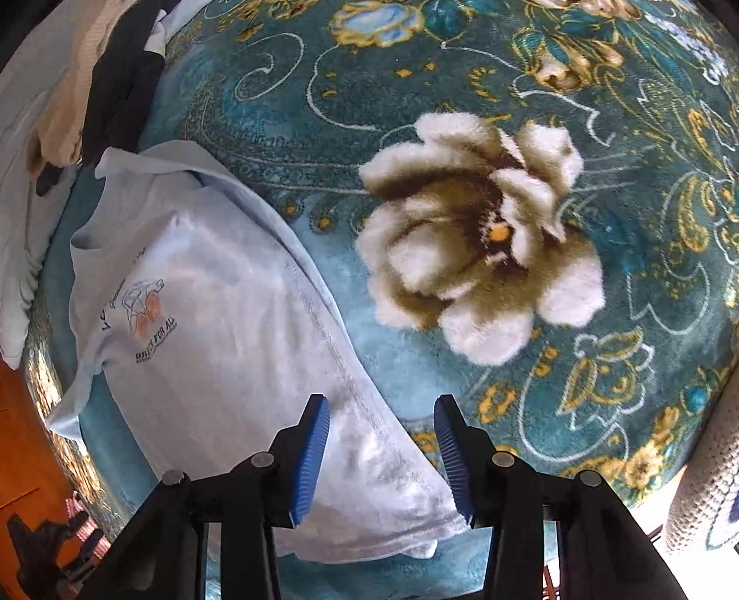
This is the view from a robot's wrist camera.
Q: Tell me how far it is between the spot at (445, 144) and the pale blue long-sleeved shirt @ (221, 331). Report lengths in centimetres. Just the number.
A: 19.3
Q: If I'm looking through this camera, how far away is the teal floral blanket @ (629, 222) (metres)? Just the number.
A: 0.135
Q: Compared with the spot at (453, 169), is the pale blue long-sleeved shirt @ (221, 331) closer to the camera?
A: No.
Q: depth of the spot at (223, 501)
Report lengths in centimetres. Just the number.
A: 6.2
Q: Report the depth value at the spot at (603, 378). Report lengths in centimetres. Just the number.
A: 14.2
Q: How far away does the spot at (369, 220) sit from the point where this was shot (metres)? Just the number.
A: 0.177
